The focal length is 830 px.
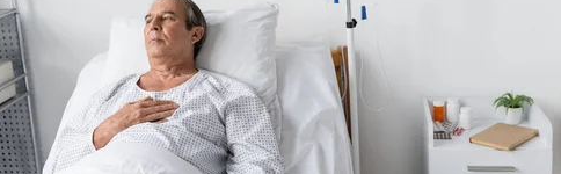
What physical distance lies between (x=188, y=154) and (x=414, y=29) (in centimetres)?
104

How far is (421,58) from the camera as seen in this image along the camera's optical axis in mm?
2890

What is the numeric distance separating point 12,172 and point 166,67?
3.58 ft

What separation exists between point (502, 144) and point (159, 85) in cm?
104

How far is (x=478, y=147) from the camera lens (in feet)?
8.32

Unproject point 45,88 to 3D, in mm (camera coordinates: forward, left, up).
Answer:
(3128, 887, -7)

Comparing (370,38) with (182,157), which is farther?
(370,38)

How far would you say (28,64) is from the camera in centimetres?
311

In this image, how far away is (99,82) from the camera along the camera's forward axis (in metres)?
2.64

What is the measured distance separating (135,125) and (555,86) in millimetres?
1470

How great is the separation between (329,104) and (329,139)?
0.49ft

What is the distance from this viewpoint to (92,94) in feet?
8.55

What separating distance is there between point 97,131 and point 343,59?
927mm

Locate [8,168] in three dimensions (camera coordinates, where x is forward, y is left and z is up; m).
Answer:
(3.21, 1.05, -0.32)

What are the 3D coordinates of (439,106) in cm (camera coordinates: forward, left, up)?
(279, -53, -6)

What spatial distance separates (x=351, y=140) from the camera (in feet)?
9.19

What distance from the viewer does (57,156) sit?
2.34 metres

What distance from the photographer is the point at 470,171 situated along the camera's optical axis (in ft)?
8.34

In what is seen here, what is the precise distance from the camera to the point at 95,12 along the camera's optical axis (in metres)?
3.00

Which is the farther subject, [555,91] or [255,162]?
[555,91]

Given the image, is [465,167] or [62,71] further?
[62,71]
